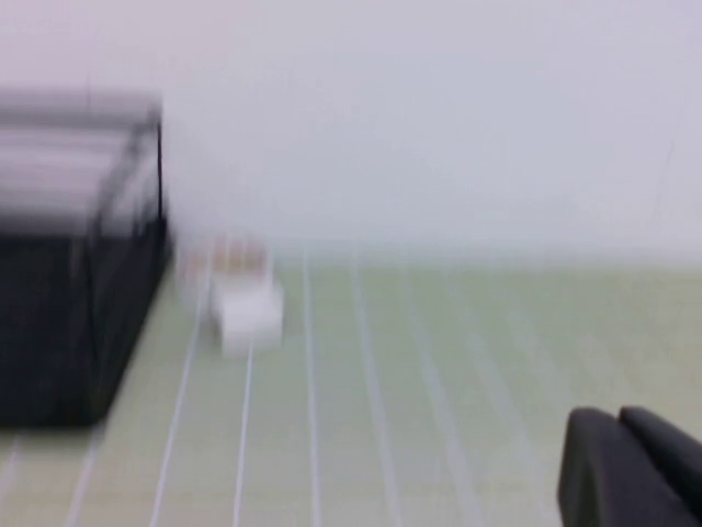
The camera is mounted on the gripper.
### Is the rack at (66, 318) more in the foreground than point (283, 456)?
No

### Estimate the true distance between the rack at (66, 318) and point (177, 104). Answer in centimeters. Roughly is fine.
23cm

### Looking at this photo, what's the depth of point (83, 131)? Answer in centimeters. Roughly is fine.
65cm

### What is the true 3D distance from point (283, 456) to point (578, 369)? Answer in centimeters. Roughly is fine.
27cm

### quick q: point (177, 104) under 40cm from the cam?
No

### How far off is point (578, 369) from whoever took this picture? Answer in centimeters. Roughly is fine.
57cm

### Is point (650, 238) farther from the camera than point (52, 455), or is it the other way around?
Point (650, 238)

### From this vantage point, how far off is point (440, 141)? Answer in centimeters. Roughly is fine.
67cm

